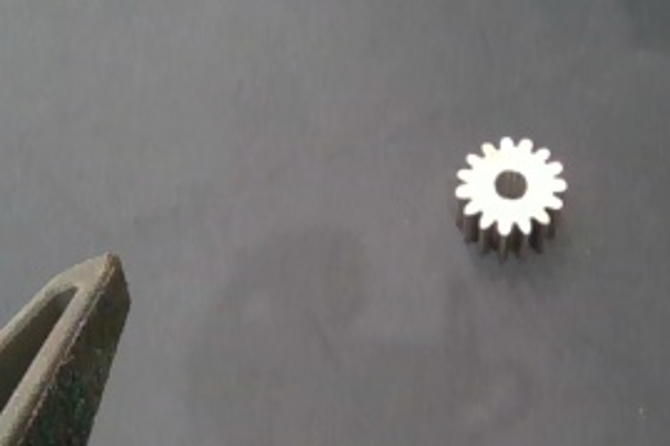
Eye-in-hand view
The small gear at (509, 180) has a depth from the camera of 0.391 m.
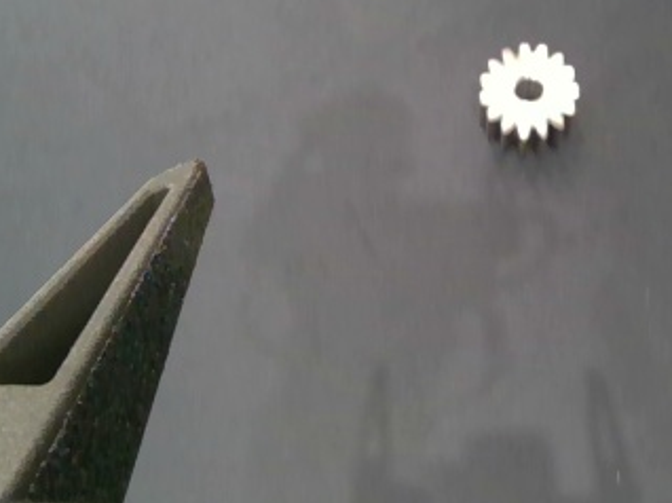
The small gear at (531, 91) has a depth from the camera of 0.367 m.
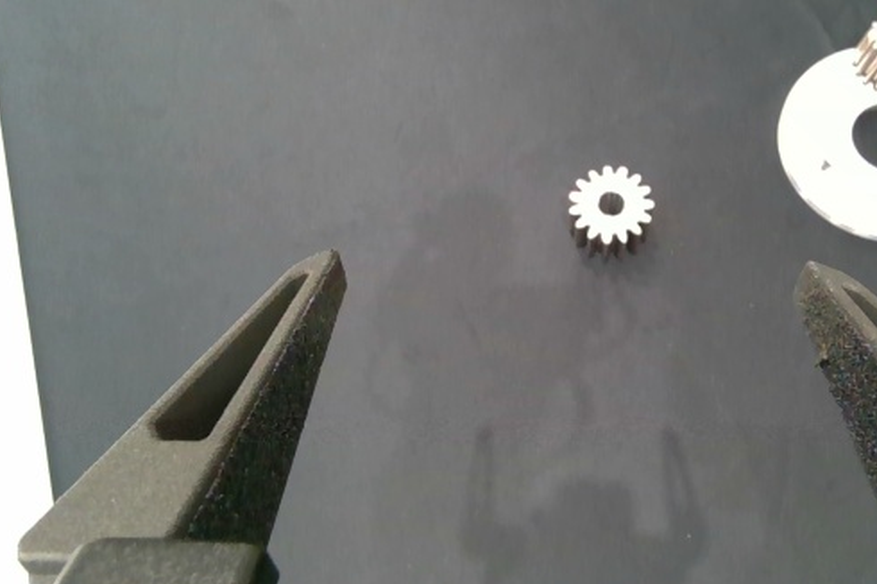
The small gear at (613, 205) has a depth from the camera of 0.367 m.
